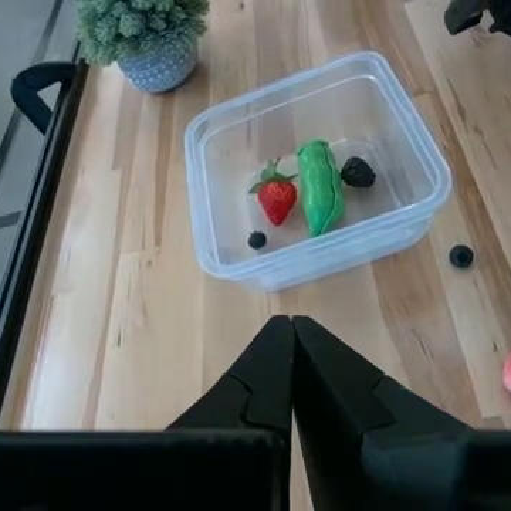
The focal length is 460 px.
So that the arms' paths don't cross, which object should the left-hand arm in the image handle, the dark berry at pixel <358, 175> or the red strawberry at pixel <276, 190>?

the red strawberry

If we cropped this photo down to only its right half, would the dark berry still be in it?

yes

